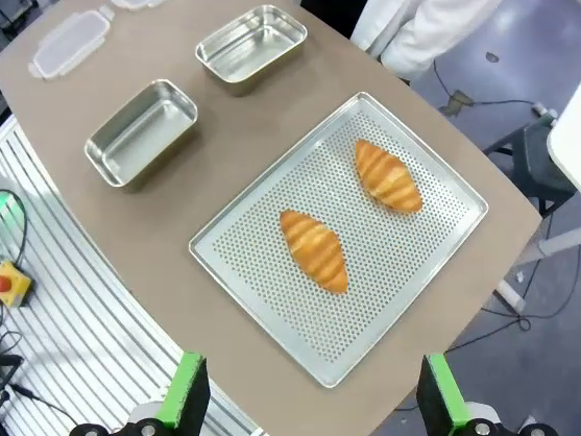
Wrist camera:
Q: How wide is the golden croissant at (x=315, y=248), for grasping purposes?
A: I'd estimate 2.7 in.
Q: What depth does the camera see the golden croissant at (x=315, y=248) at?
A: Close to 20.8 in.
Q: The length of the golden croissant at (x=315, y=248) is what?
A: My estimate is 4.8 in.
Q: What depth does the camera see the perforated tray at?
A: 23.1 in.
